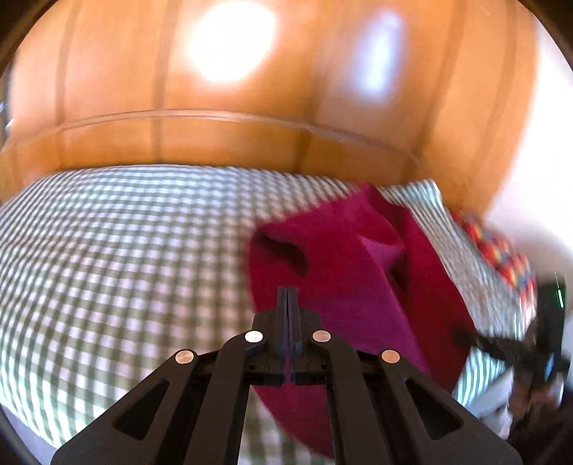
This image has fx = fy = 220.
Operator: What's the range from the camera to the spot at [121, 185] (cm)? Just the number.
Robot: 41.4
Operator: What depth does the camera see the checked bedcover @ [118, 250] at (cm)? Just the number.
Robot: 29.3
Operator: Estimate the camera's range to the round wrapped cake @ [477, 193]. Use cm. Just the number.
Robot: Not in frame.
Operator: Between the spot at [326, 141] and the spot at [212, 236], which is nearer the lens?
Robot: spot at [212, 236]
